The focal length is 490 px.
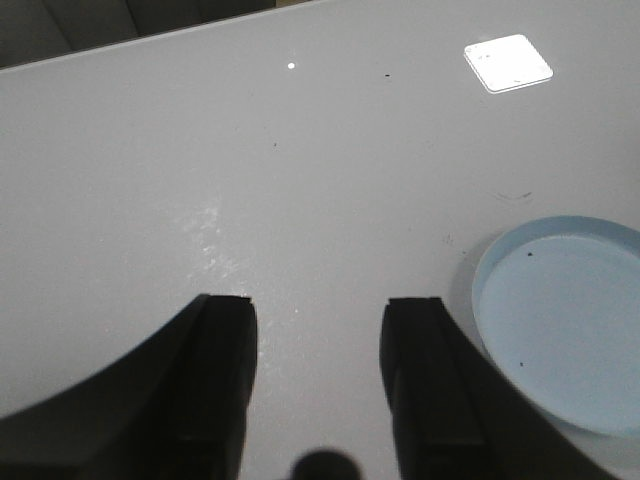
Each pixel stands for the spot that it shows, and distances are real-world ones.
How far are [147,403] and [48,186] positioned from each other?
0.528m

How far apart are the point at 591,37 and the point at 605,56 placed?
0.125ft

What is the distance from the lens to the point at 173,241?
1.552ft

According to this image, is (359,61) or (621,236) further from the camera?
(359,61)

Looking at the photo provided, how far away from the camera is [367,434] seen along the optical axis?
0.361m

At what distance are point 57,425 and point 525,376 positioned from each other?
0.373m

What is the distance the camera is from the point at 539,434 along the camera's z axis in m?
0.072

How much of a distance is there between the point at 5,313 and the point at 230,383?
446 millimetres

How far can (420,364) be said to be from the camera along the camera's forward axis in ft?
0.297

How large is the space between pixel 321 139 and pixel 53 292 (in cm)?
30.2

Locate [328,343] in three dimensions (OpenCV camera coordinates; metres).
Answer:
(0.006, 0.103, 0.402)

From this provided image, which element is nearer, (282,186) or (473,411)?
(473,411)

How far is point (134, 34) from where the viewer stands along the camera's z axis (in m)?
0.919

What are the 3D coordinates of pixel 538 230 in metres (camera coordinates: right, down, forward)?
(0.194, 0.011, 0.439)

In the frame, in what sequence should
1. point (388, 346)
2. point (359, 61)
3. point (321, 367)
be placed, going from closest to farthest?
1. point (388, 346)
2. point (321, 367)
3. point (359, 61)

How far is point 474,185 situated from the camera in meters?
0.485

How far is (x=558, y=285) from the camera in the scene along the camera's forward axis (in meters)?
0.416

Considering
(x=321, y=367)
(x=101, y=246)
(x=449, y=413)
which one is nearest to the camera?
(x=449, y=413)

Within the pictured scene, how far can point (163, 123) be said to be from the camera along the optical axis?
1.872 feet

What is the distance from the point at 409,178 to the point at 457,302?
140 mm

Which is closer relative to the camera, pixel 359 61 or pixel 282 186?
pixel 282 186

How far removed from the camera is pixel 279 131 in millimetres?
550

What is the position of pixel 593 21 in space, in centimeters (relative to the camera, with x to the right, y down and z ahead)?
(34.2, -24.6, 62.1)
